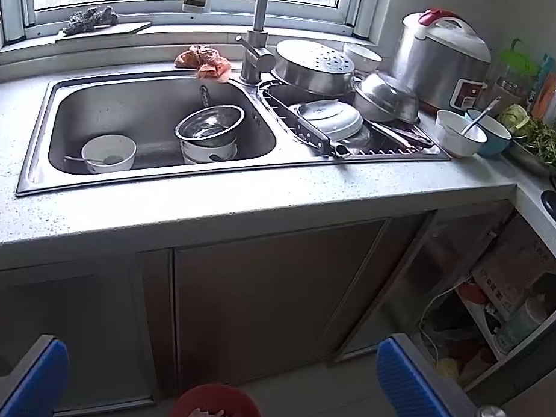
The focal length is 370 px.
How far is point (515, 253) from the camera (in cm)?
71.5
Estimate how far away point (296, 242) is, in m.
0.562
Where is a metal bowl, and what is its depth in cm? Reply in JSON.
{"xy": [213, 120], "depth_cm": 78.2}
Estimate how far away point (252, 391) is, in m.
0.997
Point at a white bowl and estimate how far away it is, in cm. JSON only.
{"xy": [106, 153], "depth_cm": 81.2}
